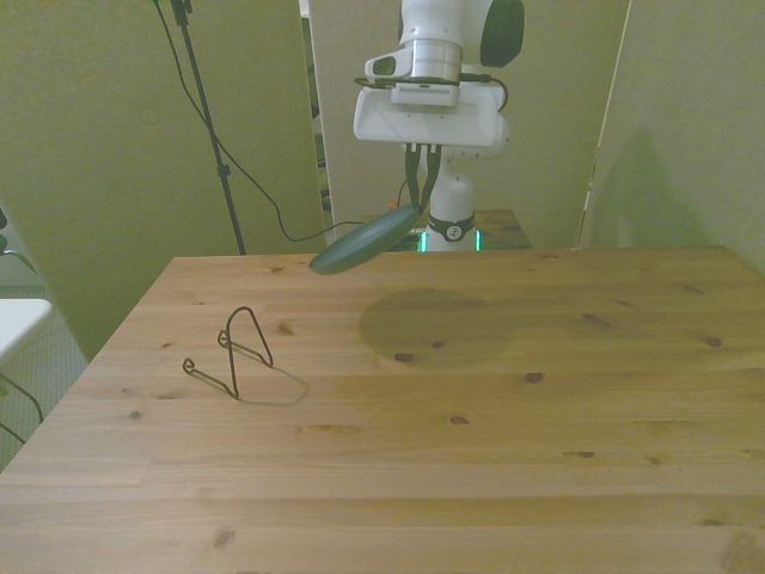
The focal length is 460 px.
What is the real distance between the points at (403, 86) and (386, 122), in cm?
5.1
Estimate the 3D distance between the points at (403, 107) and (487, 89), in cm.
11.4
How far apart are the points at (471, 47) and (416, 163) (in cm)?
19.2
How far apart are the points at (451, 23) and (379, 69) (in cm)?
10.7
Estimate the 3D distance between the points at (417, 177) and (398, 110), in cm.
9.4
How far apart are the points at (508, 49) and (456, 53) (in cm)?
11.4
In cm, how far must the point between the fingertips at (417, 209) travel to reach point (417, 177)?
4.7
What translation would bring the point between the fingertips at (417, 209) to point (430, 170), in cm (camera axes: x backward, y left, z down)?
2.5, -1.7, -5.2
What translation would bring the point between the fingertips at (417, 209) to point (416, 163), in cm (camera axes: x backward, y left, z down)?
2.4, 0.4, -6.2
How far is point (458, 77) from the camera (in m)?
0.620
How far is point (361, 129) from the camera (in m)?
0.650
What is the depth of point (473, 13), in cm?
65.2
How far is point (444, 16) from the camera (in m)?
0.588
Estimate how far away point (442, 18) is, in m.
0.589
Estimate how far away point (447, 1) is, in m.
0.582
